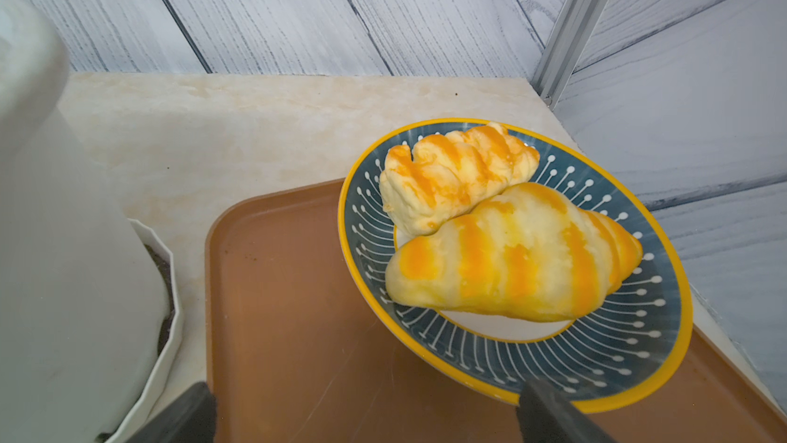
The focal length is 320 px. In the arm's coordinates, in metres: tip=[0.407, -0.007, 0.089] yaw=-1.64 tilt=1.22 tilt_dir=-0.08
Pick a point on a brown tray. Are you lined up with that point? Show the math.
Brown tray: at (316, 345)
Spot straight below the gripper: (363, 438)
Error right in the picture ~ -0.027 m
Error up in the picture ~ 0.039 m
Picture right, in the arm's axes = (cos(yaw), sin(yaw)) = (cos(-1.64), sin(-1.64)) = (-0.069, -0.998)
Picture up, in the arm's axes = (-sin(yaw), cos(yaw)) = (0.998, -0.069)
Move = error right * picture right + error up * picture up = -0.027 * (-0.069, -0.998) + 0.039 * (0.998, -0.069) = (0.041, 0.024) m
New position = tip + move = (0.407, -0.007) + (0.041, 0.024) = (0.448, 0.017) m
Distance to move = sqrt(0.041**2 + 0.024**2) = 0.048 m
Lined up (within 0.02 m)? 0.048 >= 0.02, so no
